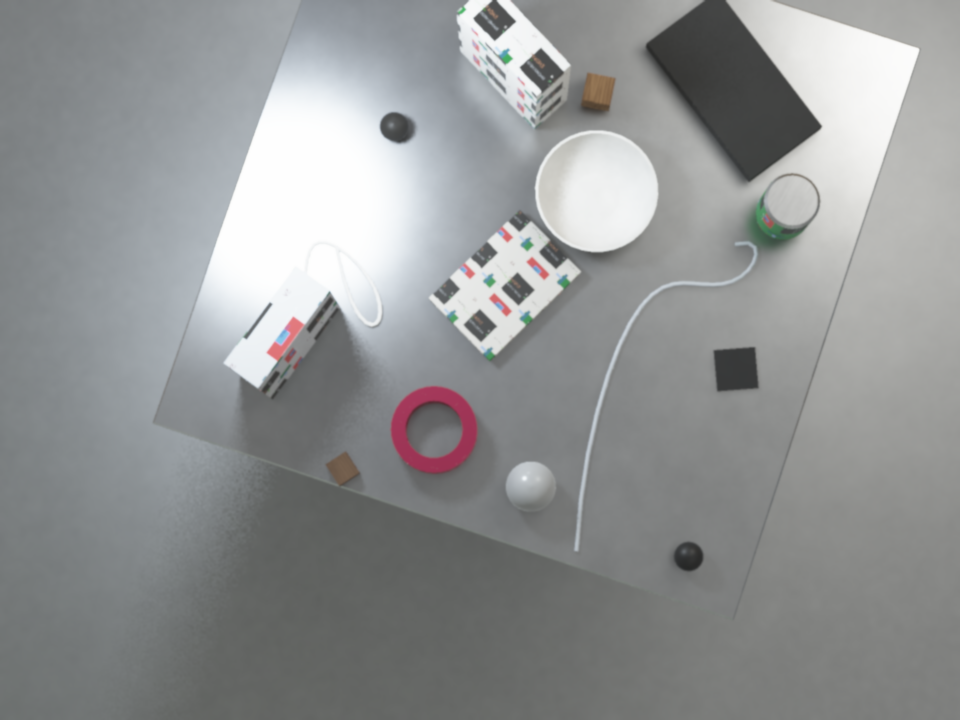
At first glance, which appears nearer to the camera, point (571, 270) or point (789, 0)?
point (571, 270)

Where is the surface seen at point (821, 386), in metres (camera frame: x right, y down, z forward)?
(0.584, 0.045, 3.996)

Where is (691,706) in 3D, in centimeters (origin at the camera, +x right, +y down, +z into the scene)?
(35.8, 58.6, 394.8)

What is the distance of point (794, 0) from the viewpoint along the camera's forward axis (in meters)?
4.058

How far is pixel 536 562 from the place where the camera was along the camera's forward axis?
3.974m

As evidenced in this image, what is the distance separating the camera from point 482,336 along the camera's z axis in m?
3.147

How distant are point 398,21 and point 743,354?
657 mm

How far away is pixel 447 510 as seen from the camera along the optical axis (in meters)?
3.148

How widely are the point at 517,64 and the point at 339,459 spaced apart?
58.2 cm

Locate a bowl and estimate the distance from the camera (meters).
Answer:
(596, 191), 3.182 meters

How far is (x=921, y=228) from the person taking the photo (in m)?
4.019

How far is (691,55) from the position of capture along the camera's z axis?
317.5 cm

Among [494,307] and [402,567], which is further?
[402,567]

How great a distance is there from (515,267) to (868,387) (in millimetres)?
1056

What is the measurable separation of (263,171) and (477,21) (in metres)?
0.401

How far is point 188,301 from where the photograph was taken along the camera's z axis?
4.022 m

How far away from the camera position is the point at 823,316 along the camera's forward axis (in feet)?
10.388

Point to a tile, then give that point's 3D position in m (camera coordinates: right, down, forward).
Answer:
[736,369], at (0.347, 0.013, 3.157)
